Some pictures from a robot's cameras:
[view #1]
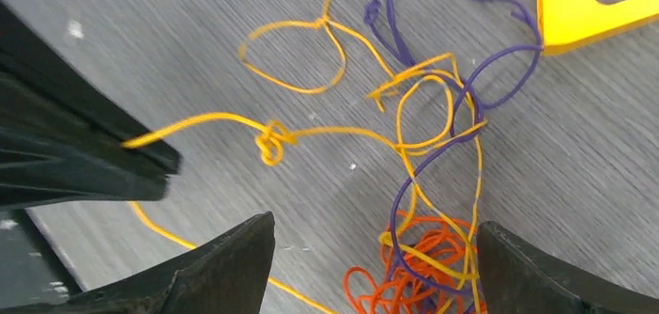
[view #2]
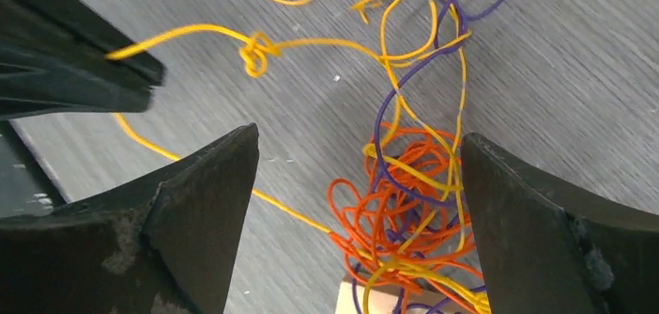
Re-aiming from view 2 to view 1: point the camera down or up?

up

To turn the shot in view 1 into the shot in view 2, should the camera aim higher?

no

